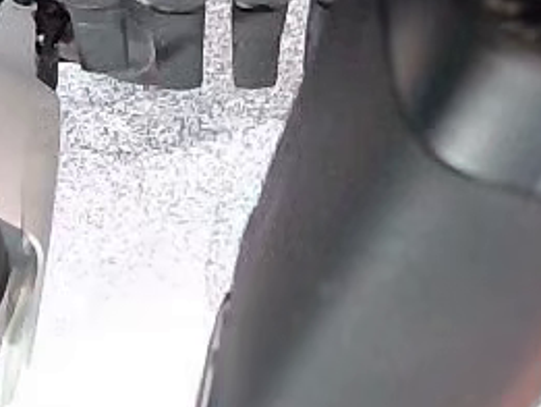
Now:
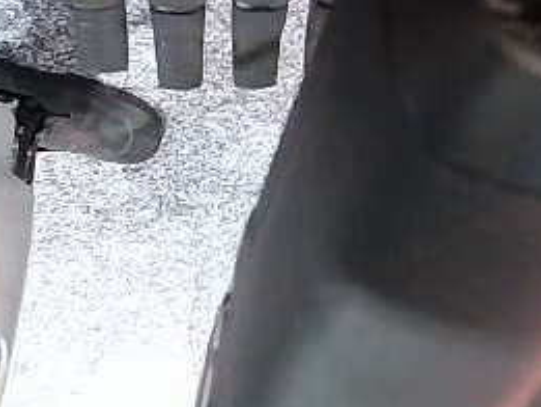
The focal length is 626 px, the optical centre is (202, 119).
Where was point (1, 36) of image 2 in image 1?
out of view
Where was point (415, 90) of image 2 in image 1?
on the gripper
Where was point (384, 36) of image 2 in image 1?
on the gripper
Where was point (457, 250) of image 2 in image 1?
on the gripper
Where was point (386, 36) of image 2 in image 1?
on the gripper
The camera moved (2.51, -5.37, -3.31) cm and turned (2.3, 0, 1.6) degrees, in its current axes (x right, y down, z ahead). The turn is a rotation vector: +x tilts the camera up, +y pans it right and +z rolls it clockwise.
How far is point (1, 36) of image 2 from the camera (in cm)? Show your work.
In image 1: out of view, so can't triangulate
Depth by eye ≈ 55.4 cm
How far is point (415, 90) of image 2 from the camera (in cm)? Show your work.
In image 1: it moves with the camera, so can't triangulate
Depth by eye ≈ 4.1 cm
